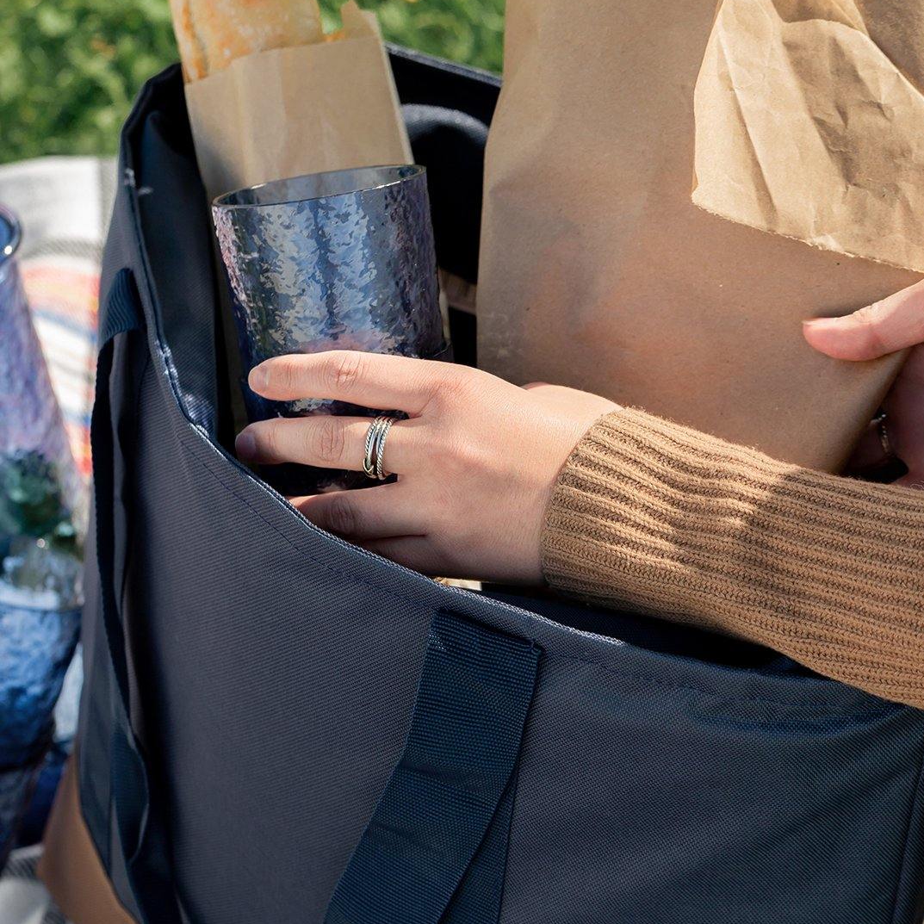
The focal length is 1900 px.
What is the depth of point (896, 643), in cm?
66.1
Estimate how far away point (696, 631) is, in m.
0.702
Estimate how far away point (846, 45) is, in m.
0.700
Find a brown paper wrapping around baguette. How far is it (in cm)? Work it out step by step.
Pixel: (300, 112)
Endpoints: (194, 143), (393, 81)
Size in pixels = sqrt((393 - 194)^2 + (143 - 81)^2) = 208 px
Real size: about 8.6 cm
Distance from the camera = focal length * real size / size in pixels = 1900 * 8.6 / 208 = 78.6 cm
